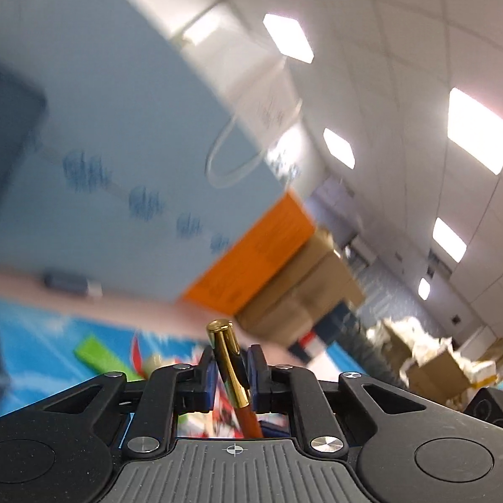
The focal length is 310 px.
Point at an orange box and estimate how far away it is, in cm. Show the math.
Position in the image: (282, 230)
Edge pixels: (206, 306), (304, 211)
Size in the image = √((304 − 206)² + (306 − 211)²) = 136 px
Real size ≈ 28.0 cm
Depth = focal length × real size / size in the image = 310 × 28.0 / 136 = 63.8 cm
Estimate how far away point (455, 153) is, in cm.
212.7
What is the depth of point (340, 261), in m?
0.70
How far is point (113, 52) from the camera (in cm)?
18.1
